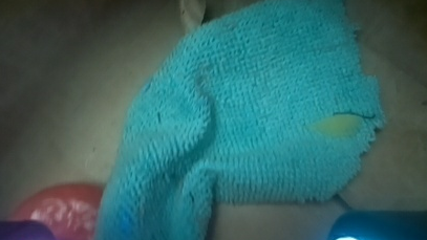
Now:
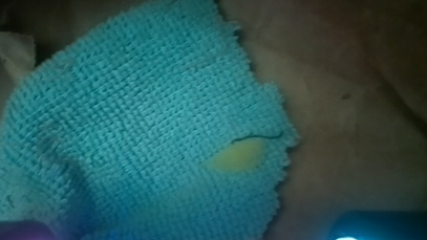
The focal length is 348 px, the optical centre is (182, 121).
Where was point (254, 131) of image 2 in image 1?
[352, 109]
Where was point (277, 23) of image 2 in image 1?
[386, 33]
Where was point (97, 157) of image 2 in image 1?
[229, 100]
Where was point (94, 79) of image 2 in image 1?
[247, 41]
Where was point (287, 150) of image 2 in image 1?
[375, 130]
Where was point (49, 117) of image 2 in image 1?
[208, 61]
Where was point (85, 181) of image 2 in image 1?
[215, 117]
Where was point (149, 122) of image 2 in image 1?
[274, 84]
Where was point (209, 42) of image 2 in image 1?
[334, 34]
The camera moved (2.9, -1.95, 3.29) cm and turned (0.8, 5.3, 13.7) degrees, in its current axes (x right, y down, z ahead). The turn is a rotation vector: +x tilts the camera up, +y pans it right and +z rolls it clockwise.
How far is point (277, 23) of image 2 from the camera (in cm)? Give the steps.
Same point in image 1: (386, 33)
Lens distortion: too large to triangulate
Depth by eye ~ 11.3 cm
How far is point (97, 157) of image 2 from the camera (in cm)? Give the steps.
Same point in image 1: (229, 100)
Lens distortion: small
Corrected for the turn = (229, 100) rotated by (-0.8, -5.3, -13.7) degrees = (191, 98)
Shift in x = 191 - 97 = 94 px
Pixels from centre = 191 - 182 = 9 px
Depth = (focal length * move right - pixels from centre * move ahead) / shift = (348 * 2.9 - 9 * 3.29) / 94 = (1009.2 - 29.61) / 94 = 979.59 / 94 = 10.4 cm
